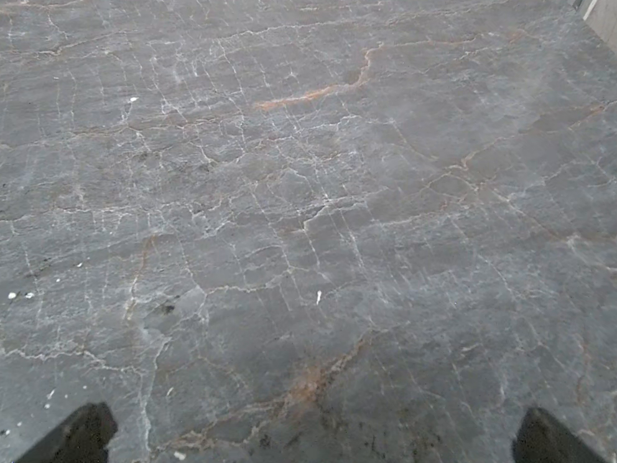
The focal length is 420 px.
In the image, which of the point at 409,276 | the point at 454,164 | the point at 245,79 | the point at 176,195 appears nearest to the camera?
the point at 409,276

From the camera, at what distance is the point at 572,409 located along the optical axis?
174 mm

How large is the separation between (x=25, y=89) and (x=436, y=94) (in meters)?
0.270

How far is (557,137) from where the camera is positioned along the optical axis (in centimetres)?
26.2

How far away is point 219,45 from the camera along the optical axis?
0.300 meters

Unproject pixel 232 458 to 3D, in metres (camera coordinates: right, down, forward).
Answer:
(-0.027, 0.075, 0.161)

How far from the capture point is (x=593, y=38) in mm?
331

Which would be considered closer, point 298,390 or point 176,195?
point 298,390

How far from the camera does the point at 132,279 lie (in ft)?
0.647

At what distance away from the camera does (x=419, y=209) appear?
8.88 inches

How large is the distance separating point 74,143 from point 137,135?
3.4cm

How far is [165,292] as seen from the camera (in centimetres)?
19.4

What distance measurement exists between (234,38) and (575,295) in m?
0.269

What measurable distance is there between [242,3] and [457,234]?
252mm

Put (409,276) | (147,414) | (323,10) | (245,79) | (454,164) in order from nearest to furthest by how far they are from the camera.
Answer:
(147,414)
(409,276)
(454,164)
(245,79)
(323,10)

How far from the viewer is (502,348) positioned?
187 millimetres

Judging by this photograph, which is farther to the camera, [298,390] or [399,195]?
[399,195]

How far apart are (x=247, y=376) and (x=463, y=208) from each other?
13.8 cm

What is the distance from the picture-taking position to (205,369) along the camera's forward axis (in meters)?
0.178

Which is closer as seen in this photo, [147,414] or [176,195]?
[147,414]

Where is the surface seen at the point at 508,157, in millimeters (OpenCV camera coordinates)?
(123, -43, 249)

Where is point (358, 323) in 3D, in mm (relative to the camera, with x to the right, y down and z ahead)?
(22, 37, 190)

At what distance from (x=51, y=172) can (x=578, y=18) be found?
0.423m
